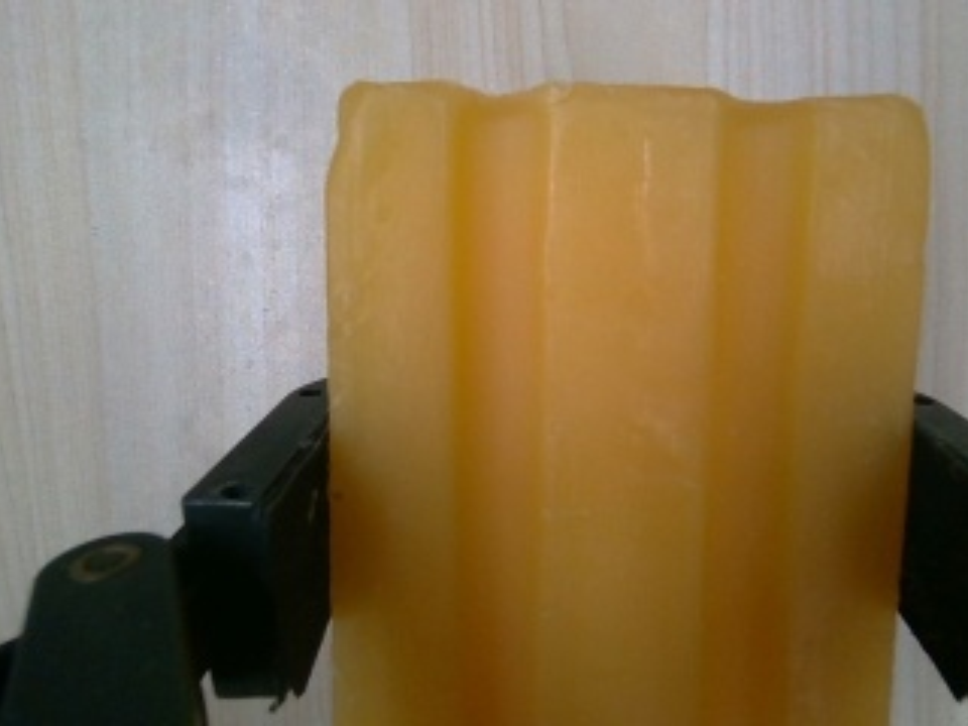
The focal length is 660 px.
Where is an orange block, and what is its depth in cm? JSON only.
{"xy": [624, 394], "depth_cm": 7.3}
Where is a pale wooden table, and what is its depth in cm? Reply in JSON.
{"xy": [125, 228], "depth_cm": 16.4}
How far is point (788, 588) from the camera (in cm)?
7.7
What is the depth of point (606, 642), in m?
0.08
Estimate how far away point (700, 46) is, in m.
0.16
